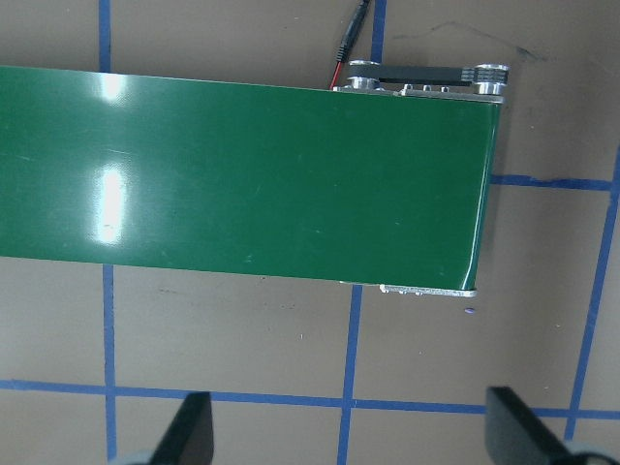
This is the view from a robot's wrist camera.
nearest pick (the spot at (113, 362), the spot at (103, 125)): The spot at (103, 125)
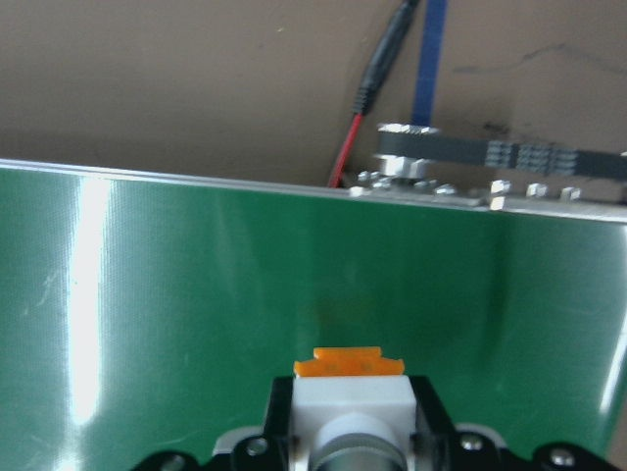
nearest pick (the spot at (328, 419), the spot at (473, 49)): The spot at (328, 419)
